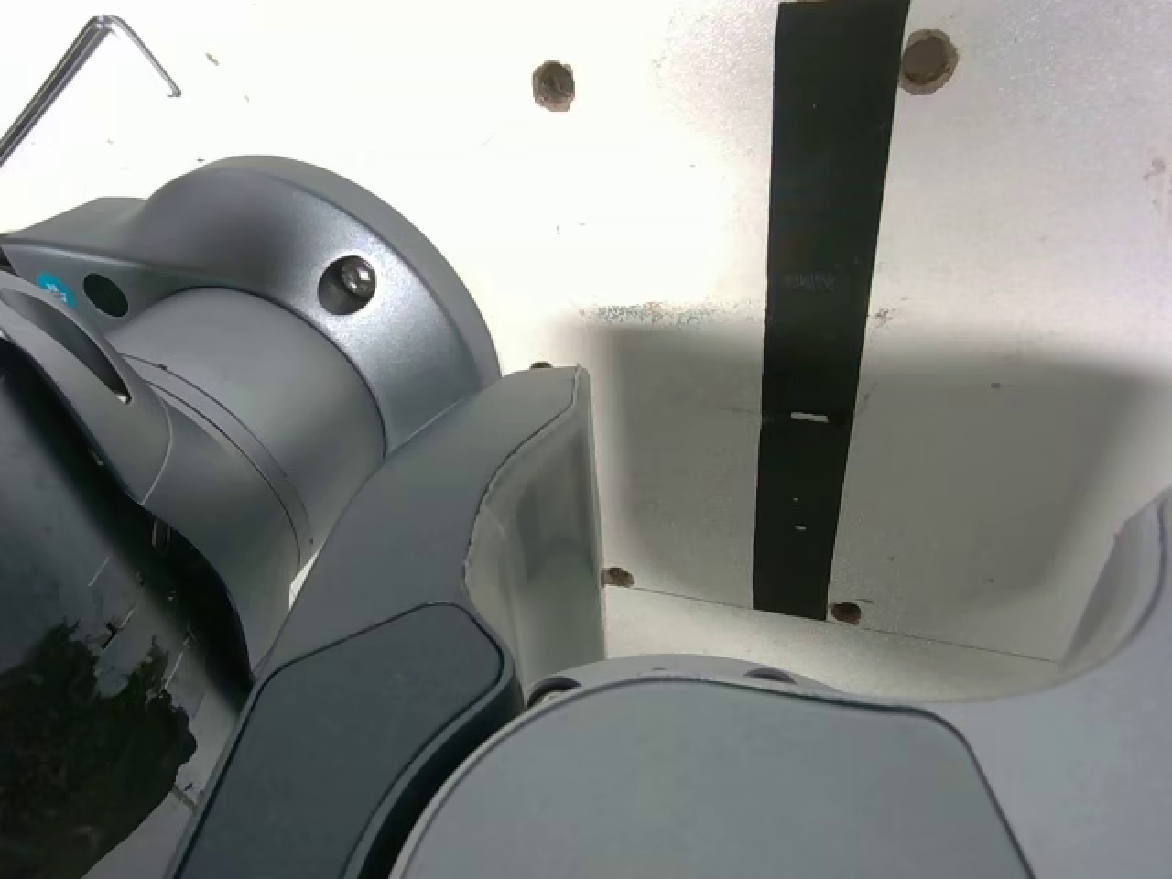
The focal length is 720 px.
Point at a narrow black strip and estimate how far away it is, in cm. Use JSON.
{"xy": [835, 74], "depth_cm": 11.9}
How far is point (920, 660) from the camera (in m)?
0.20
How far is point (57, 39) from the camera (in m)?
0.16
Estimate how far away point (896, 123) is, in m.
0.12
